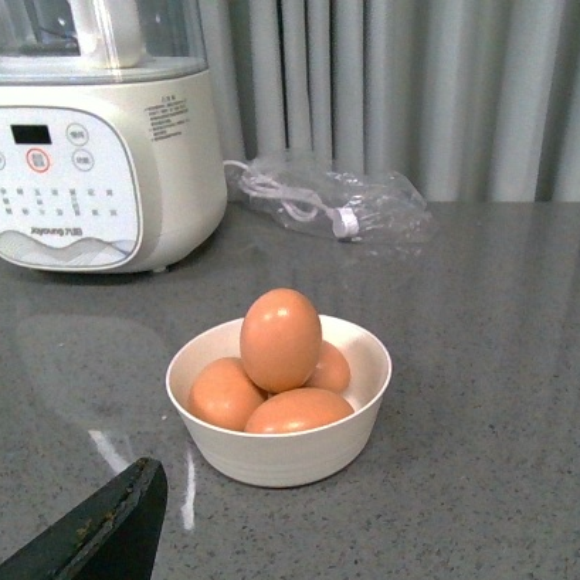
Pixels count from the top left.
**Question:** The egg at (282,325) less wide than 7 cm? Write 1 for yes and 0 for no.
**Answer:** 1

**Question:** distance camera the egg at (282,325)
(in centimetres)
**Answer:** Around 28 cm.

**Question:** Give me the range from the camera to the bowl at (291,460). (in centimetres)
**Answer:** Around 26 cm.

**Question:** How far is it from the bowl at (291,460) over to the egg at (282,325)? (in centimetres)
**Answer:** Around 7 cm.

